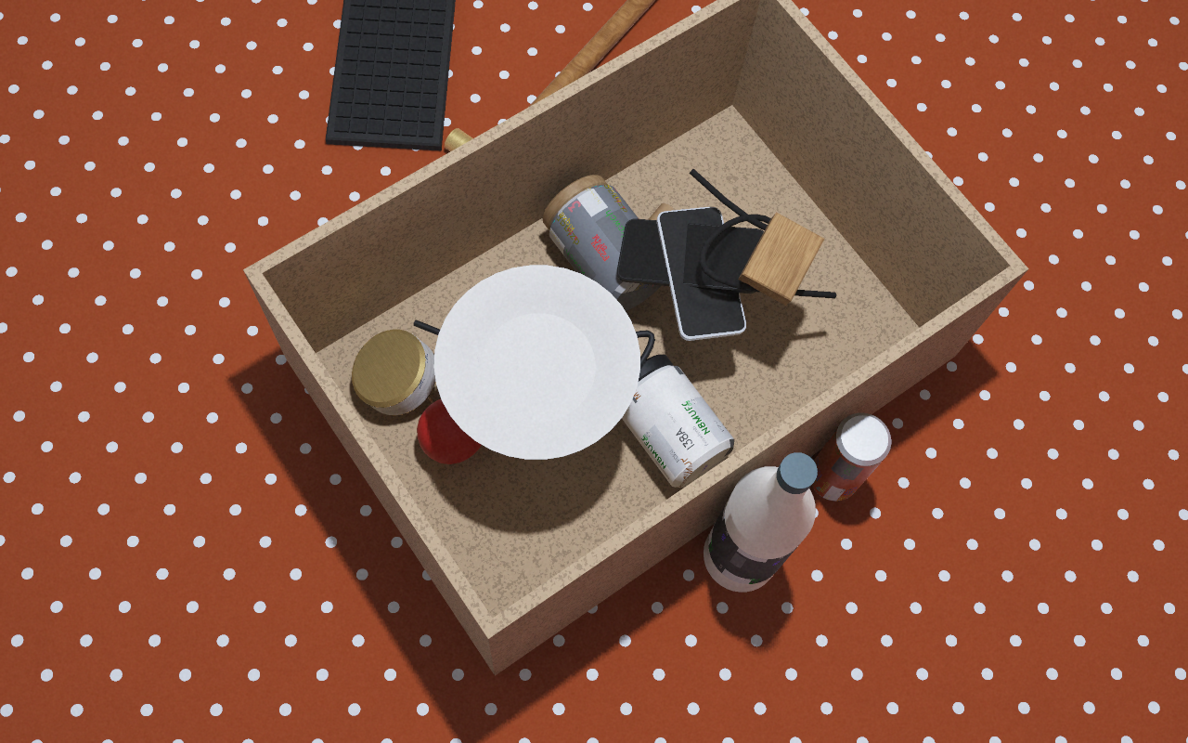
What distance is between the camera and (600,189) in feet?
4.417

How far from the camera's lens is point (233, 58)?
1.484 m

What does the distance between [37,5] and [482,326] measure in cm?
72.4

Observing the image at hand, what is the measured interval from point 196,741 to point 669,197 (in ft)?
2.471

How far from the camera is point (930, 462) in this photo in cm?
134.6

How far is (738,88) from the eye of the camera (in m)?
1.455

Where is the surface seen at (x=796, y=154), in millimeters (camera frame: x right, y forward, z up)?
(226, 1422, 242)

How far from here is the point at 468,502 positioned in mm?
1304

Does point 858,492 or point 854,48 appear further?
point 854,48

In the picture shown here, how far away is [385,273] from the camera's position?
1.300 meters

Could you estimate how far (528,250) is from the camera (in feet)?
4.625

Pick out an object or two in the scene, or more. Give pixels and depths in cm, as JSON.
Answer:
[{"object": "plate", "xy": [536, 362], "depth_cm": 121.3}, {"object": "phone", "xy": [719, 258], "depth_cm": 129.1}]

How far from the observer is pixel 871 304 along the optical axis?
1.406 metres

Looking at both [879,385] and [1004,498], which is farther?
[1004,498]

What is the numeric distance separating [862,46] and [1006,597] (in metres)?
0.669

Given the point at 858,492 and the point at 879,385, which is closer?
the point at 879,385

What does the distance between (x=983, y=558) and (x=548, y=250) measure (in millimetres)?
565

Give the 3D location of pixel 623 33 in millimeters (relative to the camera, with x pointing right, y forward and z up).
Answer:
(34, 1504, 398)
